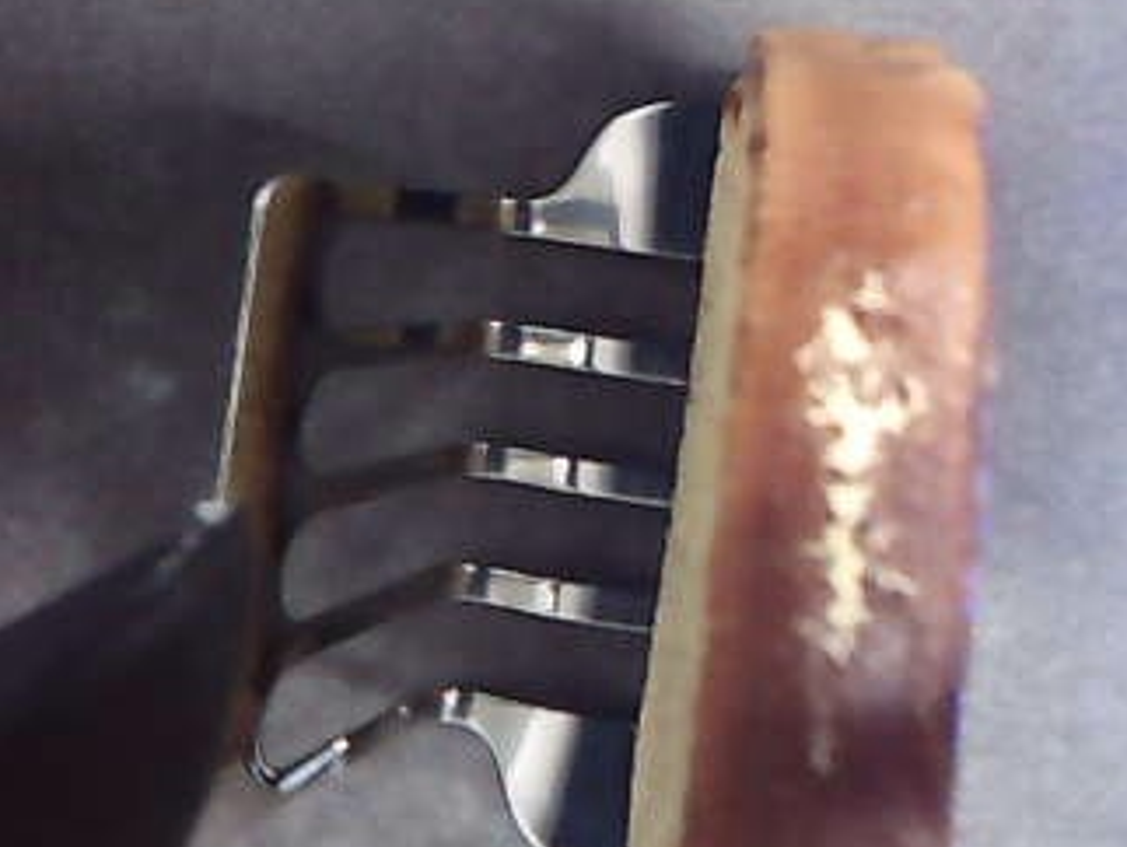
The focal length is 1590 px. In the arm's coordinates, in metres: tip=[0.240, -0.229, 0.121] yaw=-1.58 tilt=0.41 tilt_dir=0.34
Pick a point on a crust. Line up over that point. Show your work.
Crust: at (841, 509)
Going straight down, the gripper lands at: (905, 428)
Gap right in the image ≈ 0.009 m, after correcting for the viewing angle (in raw pixels, the point is left of the landing spot)
Gap up in the image ≈ 0.010 m, after correcting for the viewing angle (in raw pixels, the point is below the landing spot)
Image right, in the arm's axes = (cos(yaw), sin(yaw)) = (cos(-1.58), sin(-1.58)) = (-0.009, -1.000)
Image up, in the arm's axes = (-sin(yaw), cos(yaw)) = (1.000, -0.009)
Move = gap right · image right + gap up · image up = 0.009 · (-0.009, -1.000) + 0.010 · (1.000, -0.009) = (0.010, -0.009) m
New position = tip + move = (0.240, -0.229) + (0.010, -0.009) = (0.250, -0.238) m
Length of the move = √(0.010² + (-0.009)²) = 0.013 m
Already lined up (within 0.02 m)? 0.013 < 0.02, so yes
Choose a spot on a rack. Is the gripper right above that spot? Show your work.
Rack: at (453, 481)
Going straight down, the gripper lands at: (905, 428)
Gap right in the image ≈ -0.070 m
Gap up in the image ≈ -0.008 m
Image right, in the arm's axes = (cos(yaw), sin(yaw)) = (cos(-1.58), sin(-1.58)) = (-0.009, -1.000)
Image up, in the arm's axes = (-sin(yaw), cos(yaw)) = (1.000, -0.009)
Move = gap right · image right + gap up · image up = -0.070 · (-0.009, -1.000) + (-0.008) · (1.000, -0.009) = (-0.007, 0.070) m
New position = tip + move = (0.240, -0.229) + (-0.007, 0.070) = (0.233, -0.159) m
Length of the move = √((-0.007)² + 0.070²) = 0.070 m
Lined up (within 0.02 m)? 0.070 ≥ 0.02, so no
